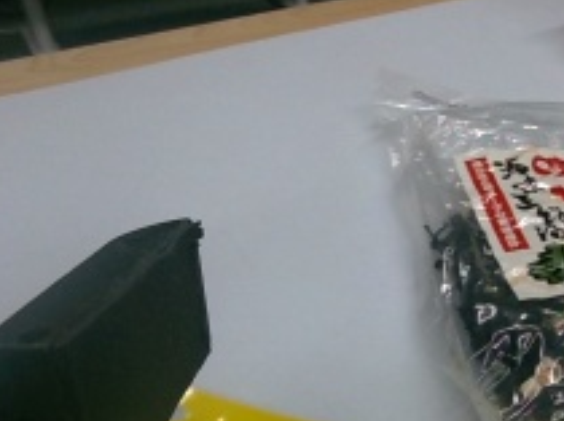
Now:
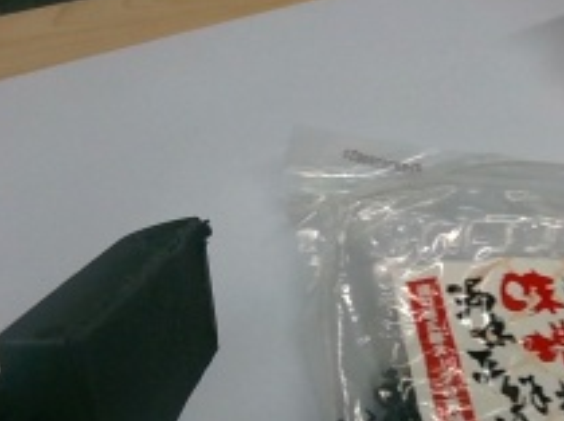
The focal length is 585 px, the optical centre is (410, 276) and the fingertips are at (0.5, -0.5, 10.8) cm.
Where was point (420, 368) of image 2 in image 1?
[478, 202]
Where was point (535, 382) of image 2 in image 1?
[561, 209]
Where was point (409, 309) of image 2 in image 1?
[467, 174]
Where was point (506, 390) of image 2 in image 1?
[540, 213]
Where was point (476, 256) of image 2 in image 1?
[514, 148]
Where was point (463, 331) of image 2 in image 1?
[507, 185]
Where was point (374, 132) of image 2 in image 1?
[434, 82]
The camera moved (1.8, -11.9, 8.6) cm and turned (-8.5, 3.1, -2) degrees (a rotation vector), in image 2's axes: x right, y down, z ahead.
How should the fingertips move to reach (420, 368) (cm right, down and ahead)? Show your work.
Same point in image 1: (478, 202)
Lens distortion: small
With the camera's turn undone = (478, 202) rotated by (8.5, -3.1, 2) degrees = (452, 114)
Disparity in y = 114 − 368 = -254 px
Pixels from centre = 114 − 276 = -162 px
Depth = (focal length × move down − pixels from centre × move ahead) ÷ disparity = (585 × (-11.9) − (-162) × 8.6) ÷ (-254) = (-6961.5 − (-1393.2)) ÷ (-254) = -5568.3 ÷ (-254) = 21.9 cm
Right of the camera = (x − centre x) × depth ÷ focal length = (420 − 410) × 21.9 ÷ 585 = 0.4 cm
Down from the camera = (y − centre y) × depth ÷ focal length = (368 − 276) × 21.9 ÷ 585 = 3.4 cm
Offset = (right, down, depth) − fingertips = (0.4, 3.4, 21.9) − (0.5, -0.5, 10.8) = (-0.1, 3.9, 11.1) cm
Between the fingers? no
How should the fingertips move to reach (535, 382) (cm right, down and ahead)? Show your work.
Same point in image 1: (561, 209)
Lens distortion: small
With the camera's turn undone = (561, 209) rotated by (8.5, -3.1, 2) degrees = (535, 125)
Disparity in y = 125 − 382 = -257 px
Pixels from centre = 125 − 276 = -151 px
Depth = (focal length × move down − pixels from centre × move ahead) ÷ disparity = (585 × (-11.9) − (-151) × 8.6) ÷ (-257) = (-6961.5 − (-1298.6)) ÷ (-257) = -5662.9 ÷ (-257) = 22.0 cm
Right of the camera = (x − centre x) × depth ÷ focal length = (535 − 410) × 22.0 ÷ 585 = 4.7 cm
Down from the camera = (y − centre y) × depth ÷ focal length = (382 − 276) × 22.0 ÷ 585 = 4.0 cm
Offset = (right, down, depth) − fingertips = (4.7, 4.0, 22.0) − (0.5, -0.5, 10.8) = (4.2, 4.5, 11.2) cm
Between the fingers? no
